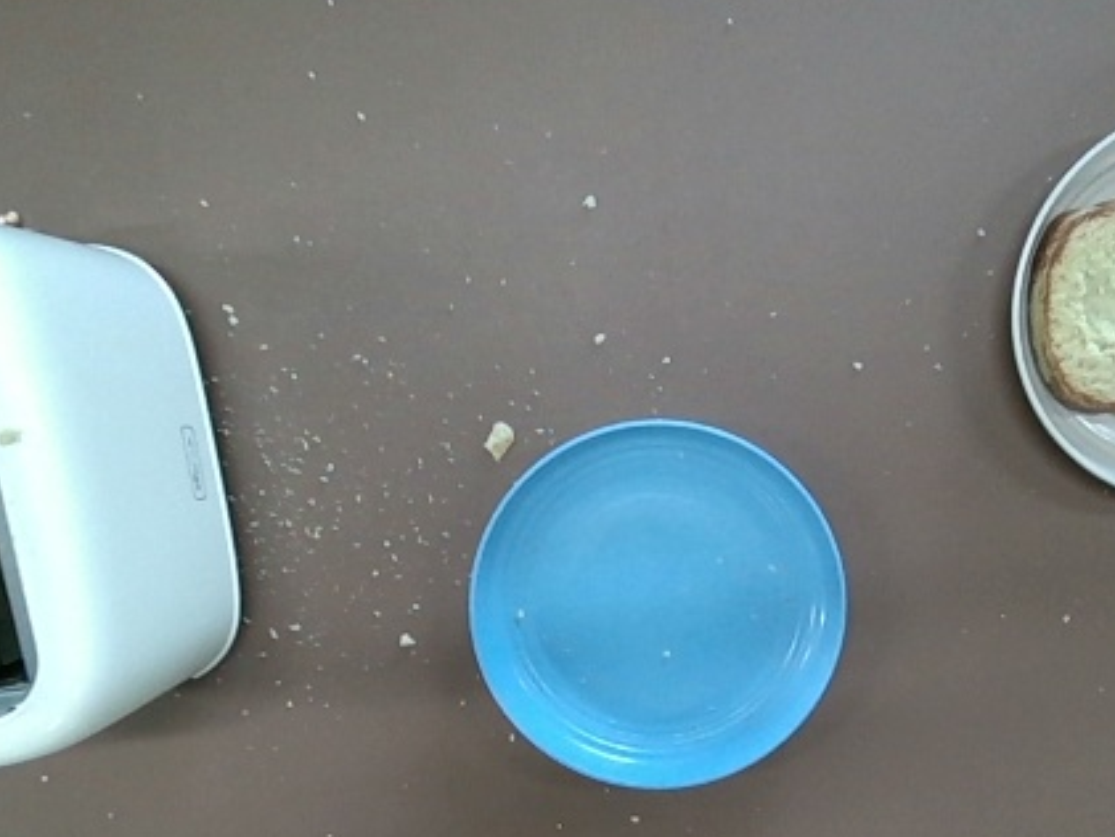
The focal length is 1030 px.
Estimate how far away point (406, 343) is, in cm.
54.1
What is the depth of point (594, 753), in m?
0.560
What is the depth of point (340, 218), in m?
0.530
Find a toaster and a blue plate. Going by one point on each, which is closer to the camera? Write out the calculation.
Toaster: pixel (11, 366), depth: about 38.6 cm
Blue plate: pixel (658, 568), depth: about 55.4 cm
Depths: 38.6 < 55.4
Answer: toaster
